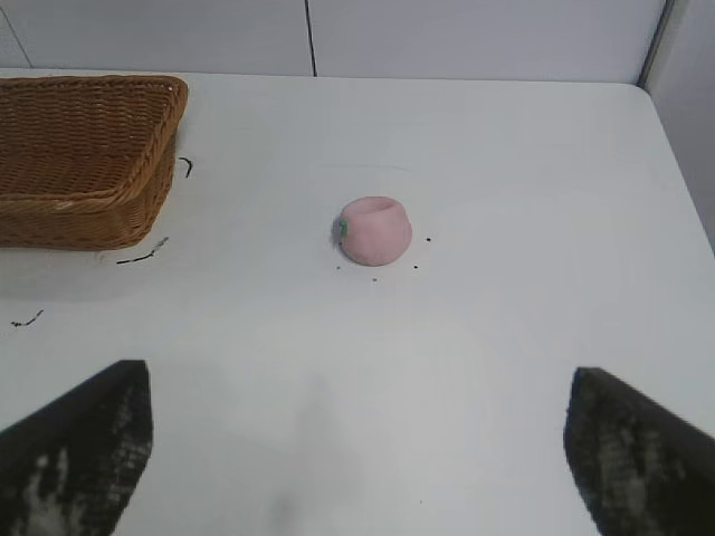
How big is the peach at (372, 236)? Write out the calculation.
Real size ~ 6.1 cm
Edges: (372, 197), (372, 266)
Size in pixels = 266 - 197 = 69 px
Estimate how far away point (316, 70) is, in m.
0.708
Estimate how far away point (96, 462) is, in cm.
9.8
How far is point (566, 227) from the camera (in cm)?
50.3
